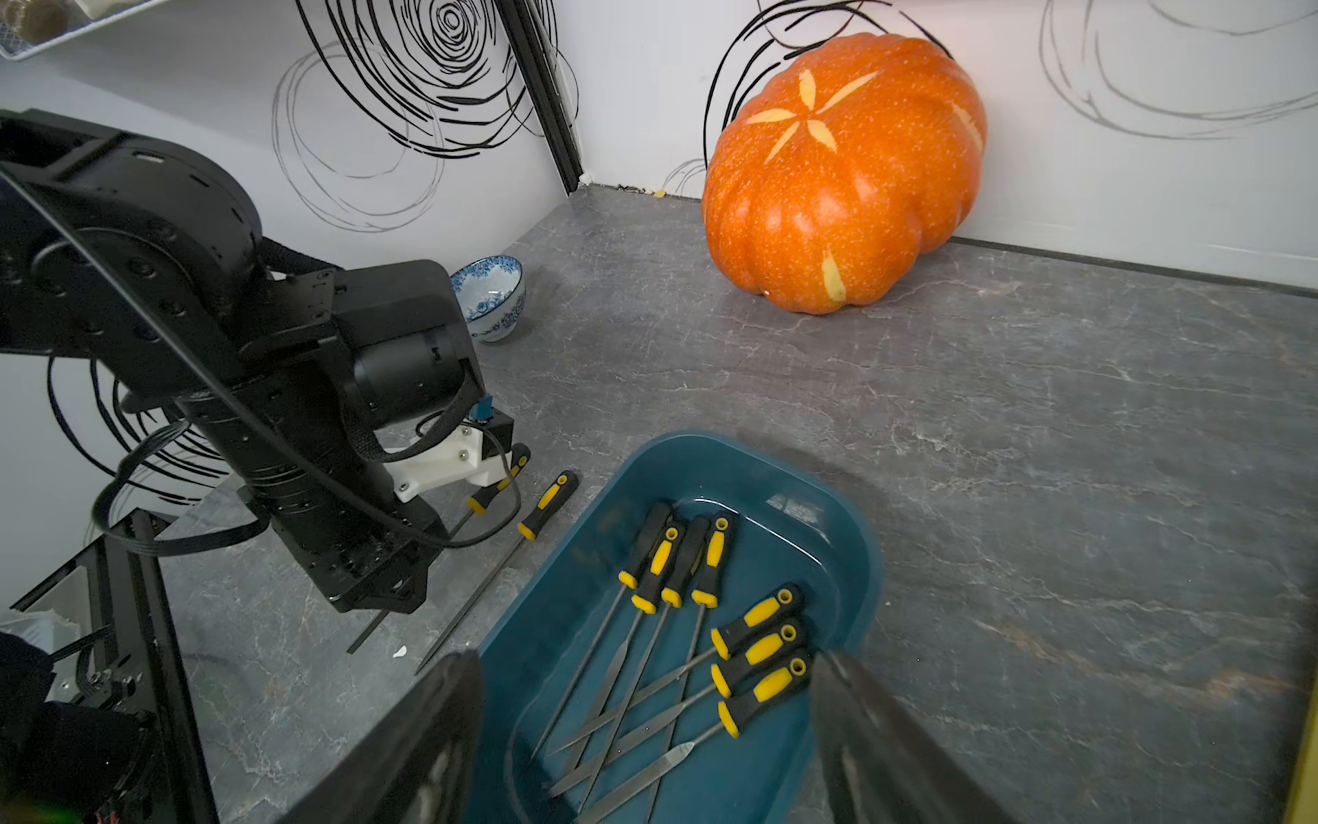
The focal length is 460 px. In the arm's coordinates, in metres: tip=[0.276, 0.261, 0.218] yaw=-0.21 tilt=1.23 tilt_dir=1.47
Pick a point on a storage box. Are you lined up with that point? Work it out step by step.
Storage box: pixel (842, 549)
Spot straight below the gripper: (757, 792)
Error right in the image ≈ 0.069 m
Error up in the image ≈ 0.103 m
Image right, in the arm's axes = (cos(yaw), sin(yaw)) = (cos(-0.21), sin(-0.21)) = (0.978, -0.208)
Image up, in the arm's axes = (-sin(yaw), cos(yaw)) = (0.208, 0.978)
Move = error right × image right + error up × image up = 0.069 × (0.978, -0.208) + 0.103 × (0.208, 0.978) = (0.089, 0.086) m
Goal = tip + move = (0.276, 0.261) + (0.089, 0.086) = (0.365, 0.347) m
Length of the move = √(0.089² + 0.086²) = 0.124 m
Lined up (within 0.02 m)? 0.124 ≥ 0.02, so no
